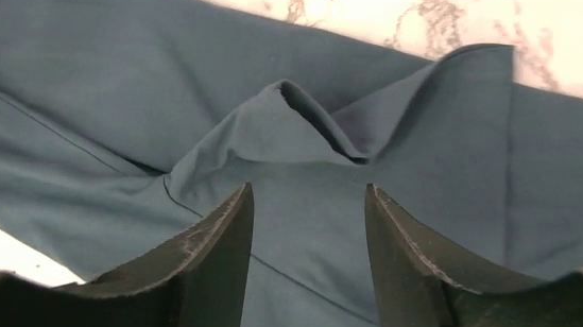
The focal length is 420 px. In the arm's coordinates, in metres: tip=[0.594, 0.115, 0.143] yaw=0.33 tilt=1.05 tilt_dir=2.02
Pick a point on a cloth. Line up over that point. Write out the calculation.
Cloth: at (132, 98)
Where the gripper would land: (349, 202)
Gap right in the picture ≈ -0.165 m
Gap up in the picture ≈ 0.080 m
Picture right, in the arm's axes = (cos(yaw), sin(yaw)) = (cos(0.33), sin(0.33)) = (0.946, 0.324)
Picture up, in the arm's axes = (-sin(yaw), cos(yaw)) = (-0.324, 0.946)
Move = gap right * picture right + gap up * picture up = -0.165 * (0.946, 0.324) + 0.080 * (-0.324, 0.946) = (-0.182, 0.022) m
Target = tip + move = (0.594, 0.115) + (-0.182, 0.022) = (0.412, 0.137) m
Length of the move = sqrt((-0.182)^2 + 0.022^2) = 0.183 m
Lined up to begin with (within 0.02 m)? 0.183 >= 0.02, so no
